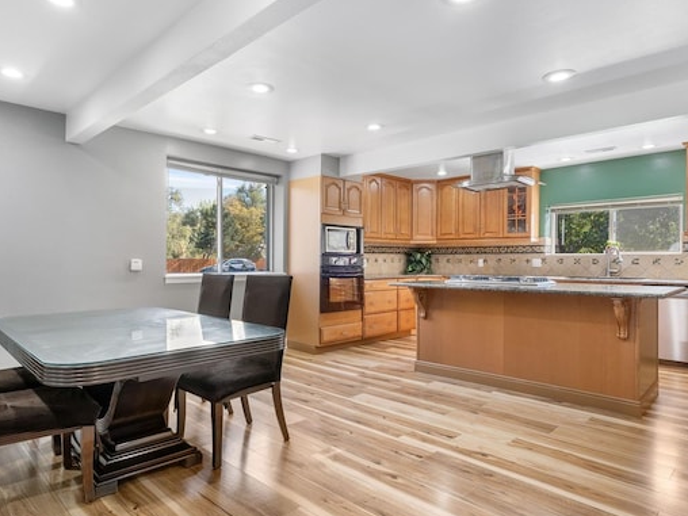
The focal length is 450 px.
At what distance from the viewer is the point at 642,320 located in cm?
338

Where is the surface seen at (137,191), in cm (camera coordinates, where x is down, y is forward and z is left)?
(-64, 421, 200)

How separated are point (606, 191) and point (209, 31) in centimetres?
542

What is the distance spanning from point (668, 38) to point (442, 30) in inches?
50.6

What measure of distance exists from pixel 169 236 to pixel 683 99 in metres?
4.49

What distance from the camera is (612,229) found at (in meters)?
5.89

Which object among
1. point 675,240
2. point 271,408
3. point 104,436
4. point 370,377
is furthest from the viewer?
point 675,240

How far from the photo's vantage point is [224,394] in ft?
7.65

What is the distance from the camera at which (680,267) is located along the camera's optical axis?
207 inches

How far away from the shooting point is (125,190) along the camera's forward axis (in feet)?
13.6

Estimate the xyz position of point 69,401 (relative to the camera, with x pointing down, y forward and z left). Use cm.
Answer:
(64, 192, 123)

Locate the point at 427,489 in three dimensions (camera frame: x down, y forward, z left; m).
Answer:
(1.10, 2.14, -0.39)

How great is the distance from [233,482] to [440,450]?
1.18m

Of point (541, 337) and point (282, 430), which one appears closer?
point (282, 430)

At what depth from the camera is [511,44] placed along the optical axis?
104 inches

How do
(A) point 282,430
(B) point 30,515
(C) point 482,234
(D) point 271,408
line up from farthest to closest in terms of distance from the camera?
(C) point 482,234
(D) point 271,408
(A) point 282,430
(B) point 30,515

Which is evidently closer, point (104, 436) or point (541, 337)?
point (104, 436)

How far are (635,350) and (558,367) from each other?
545 mm

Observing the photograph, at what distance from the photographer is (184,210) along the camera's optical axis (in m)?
4.75

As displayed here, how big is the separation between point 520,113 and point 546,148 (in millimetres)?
1695

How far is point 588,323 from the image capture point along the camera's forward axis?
3.48 m

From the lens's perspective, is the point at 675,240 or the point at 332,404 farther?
the point at 675,240

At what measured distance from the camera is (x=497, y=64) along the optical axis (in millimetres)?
2918
